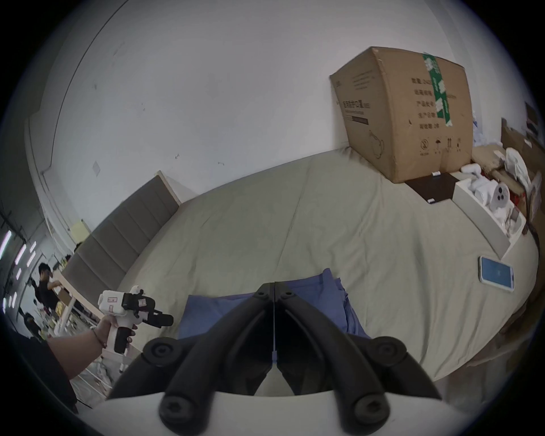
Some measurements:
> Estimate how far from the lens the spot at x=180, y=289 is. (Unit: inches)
Close to 18.1 in.
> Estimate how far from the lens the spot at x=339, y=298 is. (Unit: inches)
Close to 10.8 in.
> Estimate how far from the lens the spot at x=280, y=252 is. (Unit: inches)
Close to 17.6 in.
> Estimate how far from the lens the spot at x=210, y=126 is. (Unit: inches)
Close to 38.5 in.
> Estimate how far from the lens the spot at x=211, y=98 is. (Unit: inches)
Close to 33.5 in.
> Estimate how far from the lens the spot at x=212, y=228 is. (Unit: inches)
Close to 28.4 in.
